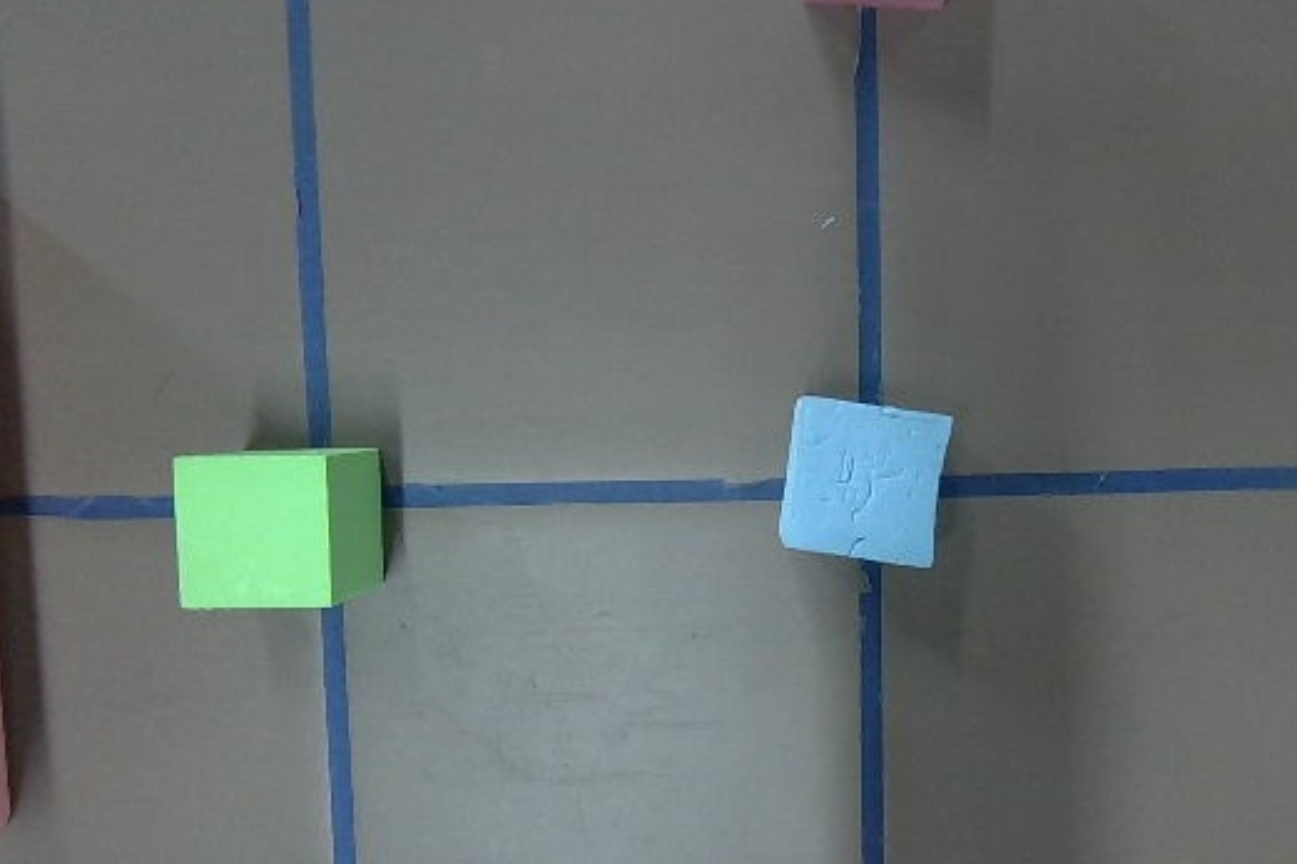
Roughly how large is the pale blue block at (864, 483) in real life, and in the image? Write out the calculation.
Physical span ≈ 5.8 cm
Edges: (854, 555), (875, 407)
Span in the image = √((875 − 854)² + (555 − 407)²) = 149 px
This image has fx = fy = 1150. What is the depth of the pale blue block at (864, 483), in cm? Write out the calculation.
Depth = focal length × physical span / span in the image = 1150 × 5.8 / 149 = 44.8 cm
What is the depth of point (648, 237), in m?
0.496
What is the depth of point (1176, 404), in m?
0.500
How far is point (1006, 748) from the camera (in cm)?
51.6
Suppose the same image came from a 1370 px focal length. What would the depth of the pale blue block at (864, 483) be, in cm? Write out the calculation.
Depth = focal length × physical span / span in the image = 1370 × 5.8 / 149 = 53.3 cm
